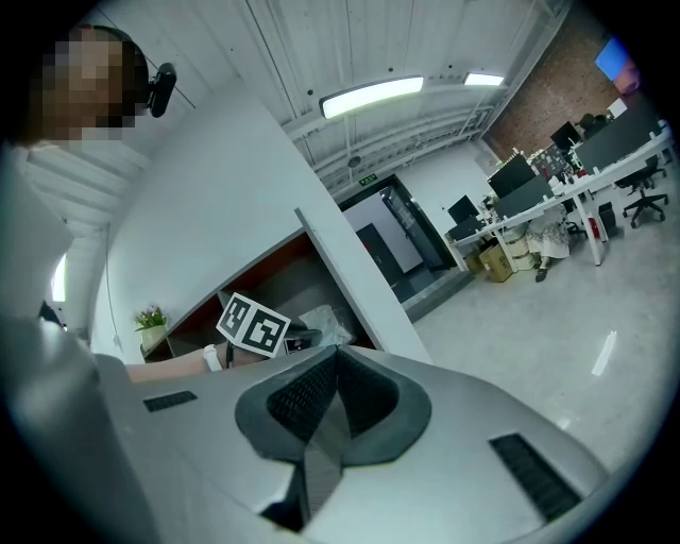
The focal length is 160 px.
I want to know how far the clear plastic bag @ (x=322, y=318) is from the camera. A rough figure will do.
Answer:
Around 339 millimetres
